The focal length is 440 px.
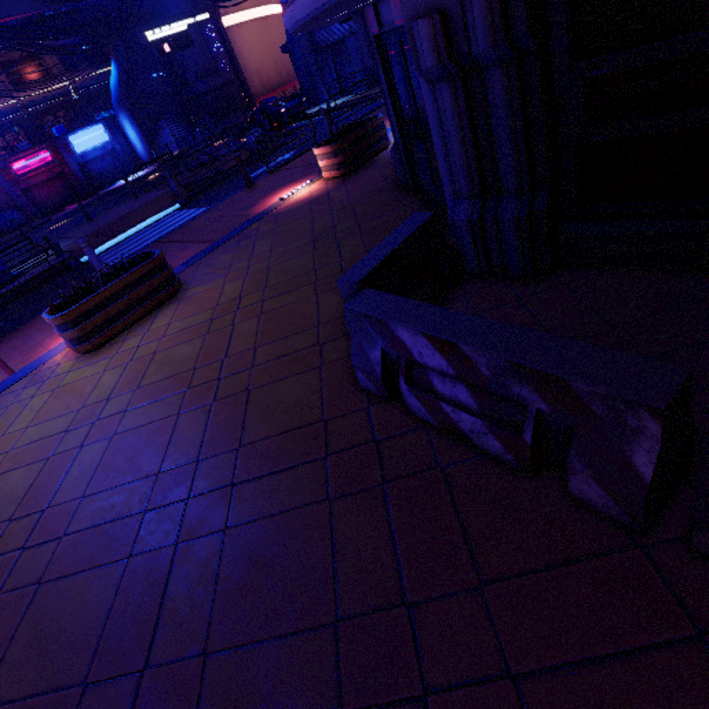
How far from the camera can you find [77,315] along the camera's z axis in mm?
7055

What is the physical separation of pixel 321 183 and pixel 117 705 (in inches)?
432

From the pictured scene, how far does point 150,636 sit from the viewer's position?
2.99 meters

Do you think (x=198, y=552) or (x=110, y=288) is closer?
(x=198, y=552)

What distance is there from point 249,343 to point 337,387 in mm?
1893

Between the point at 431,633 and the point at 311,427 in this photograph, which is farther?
the point at 311,427

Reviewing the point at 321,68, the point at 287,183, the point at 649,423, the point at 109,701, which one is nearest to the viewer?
the point at 649,423

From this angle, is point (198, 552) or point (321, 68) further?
point (321, 68)

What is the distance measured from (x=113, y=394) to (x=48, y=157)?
1580 inches

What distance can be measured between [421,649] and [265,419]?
2.55 metres

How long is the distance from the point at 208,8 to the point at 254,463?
106 ft

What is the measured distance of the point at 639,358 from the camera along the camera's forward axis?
2.39 meters

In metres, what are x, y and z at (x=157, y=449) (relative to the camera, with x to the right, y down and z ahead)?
(-2.11, 1.01, 4.64)

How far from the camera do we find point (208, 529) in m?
3.57

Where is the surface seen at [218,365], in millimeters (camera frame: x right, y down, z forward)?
(-1777, 140, 5638)

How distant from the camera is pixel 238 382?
16.9ft

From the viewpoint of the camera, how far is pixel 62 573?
3.70 metres

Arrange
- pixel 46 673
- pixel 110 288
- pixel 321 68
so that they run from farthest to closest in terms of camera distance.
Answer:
1. pixel 321 68
2. pixel 110 288
3. pixel 46 673

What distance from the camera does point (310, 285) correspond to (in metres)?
6.63

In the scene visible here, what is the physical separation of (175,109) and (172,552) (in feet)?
154

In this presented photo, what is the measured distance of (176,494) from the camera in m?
4.00

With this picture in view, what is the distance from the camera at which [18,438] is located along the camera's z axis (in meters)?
5.87

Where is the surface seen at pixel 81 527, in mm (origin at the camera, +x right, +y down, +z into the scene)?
(-2566, 1627, 4060)
